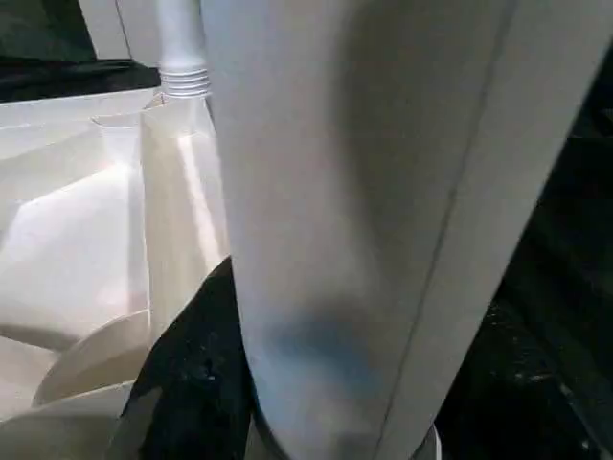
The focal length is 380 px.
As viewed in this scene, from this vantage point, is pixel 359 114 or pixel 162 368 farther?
pixel 162 368

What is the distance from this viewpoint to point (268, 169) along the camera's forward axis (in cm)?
4.8

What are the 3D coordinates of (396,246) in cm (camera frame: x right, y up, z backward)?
(1.2, -0.2, -4.9)

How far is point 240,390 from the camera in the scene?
0.237 feet

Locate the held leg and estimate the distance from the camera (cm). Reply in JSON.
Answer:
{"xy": [383, 211], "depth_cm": 4.7}

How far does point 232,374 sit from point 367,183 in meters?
0.046

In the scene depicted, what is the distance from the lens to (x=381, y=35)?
1.46 inches

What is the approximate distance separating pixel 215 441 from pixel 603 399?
0.682 feet

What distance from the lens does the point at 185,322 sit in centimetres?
7.3

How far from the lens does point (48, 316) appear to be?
20.2 centimetres

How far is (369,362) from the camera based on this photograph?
0.198 feet

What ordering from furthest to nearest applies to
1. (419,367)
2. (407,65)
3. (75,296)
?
(75,296), (419,367), (407,65)

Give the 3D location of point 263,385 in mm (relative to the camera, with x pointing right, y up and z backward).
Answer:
(-8, -29, -71)

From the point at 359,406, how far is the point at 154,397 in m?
0.034

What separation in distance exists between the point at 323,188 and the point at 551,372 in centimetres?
5.1

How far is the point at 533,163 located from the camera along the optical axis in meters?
0.045

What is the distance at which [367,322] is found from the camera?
0.056 m

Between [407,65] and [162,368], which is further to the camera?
[162,368]
